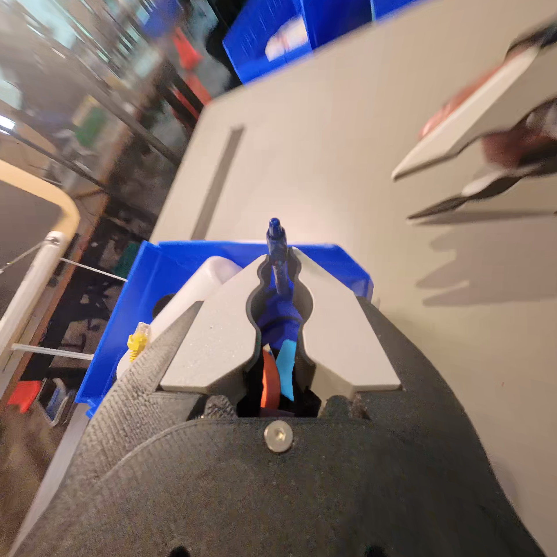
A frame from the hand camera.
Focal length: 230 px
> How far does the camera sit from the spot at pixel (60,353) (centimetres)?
38 centimetres
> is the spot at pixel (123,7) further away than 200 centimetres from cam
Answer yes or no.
yes
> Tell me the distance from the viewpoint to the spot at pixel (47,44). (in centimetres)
39 centimetres
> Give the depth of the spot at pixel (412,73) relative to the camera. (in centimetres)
31 centimetres
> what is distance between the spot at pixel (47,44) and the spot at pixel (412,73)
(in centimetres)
59 centimetres
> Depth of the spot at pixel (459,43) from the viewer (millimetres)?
292 millimetres
